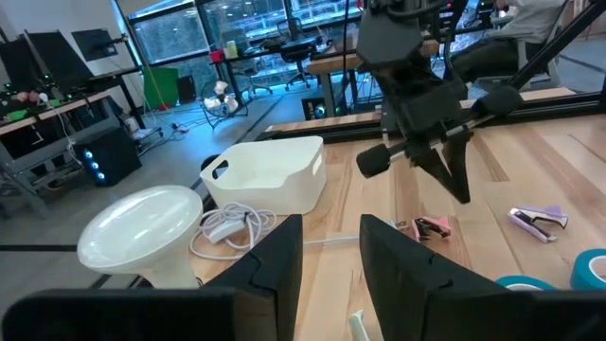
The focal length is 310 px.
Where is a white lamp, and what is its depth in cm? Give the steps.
Position in the image: (135, 237)
Edge pixels: (82, 232), (190, 238)
Size in the image = √((190 − 82)² + (238 − 232)²) = 108 px
Physical size ≈ 8.1 cm
Depth = focal length × physical size / size in the image = 310 × 8.1 / 108 = 23.2 cm
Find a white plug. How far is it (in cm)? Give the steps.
Position in the image: (232, 226)
Edge pixels: (208, 238), (243, 220)
Size in the image = √((243 − 208)² + (238 − 220)²) = 39 px
Physical size ≈ 6.0 cm
Depth = focal length × physical size / size in the image = 310 × 6.0 / 39 = 47.7 cm
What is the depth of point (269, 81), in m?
4.44
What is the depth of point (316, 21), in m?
3.75
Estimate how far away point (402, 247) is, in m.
0.08
